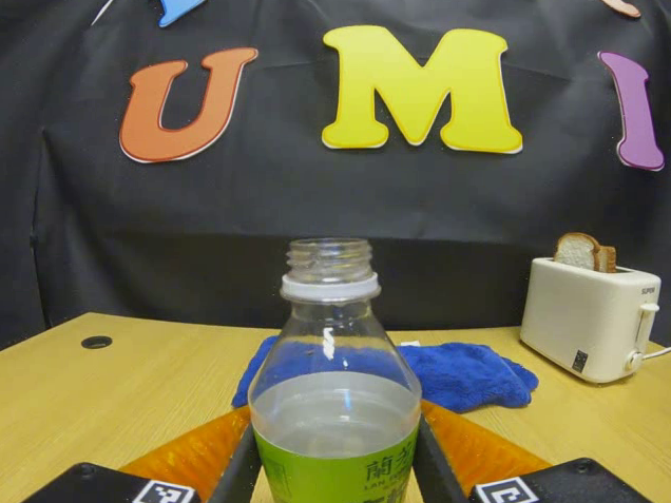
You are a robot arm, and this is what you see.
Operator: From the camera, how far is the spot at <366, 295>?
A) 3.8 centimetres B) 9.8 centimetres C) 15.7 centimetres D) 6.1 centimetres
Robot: B
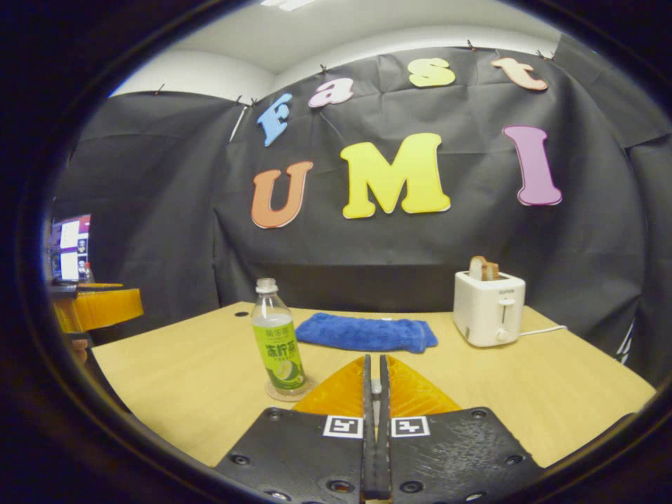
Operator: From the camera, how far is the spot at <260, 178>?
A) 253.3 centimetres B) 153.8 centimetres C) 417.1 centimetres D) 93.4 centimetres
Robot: D
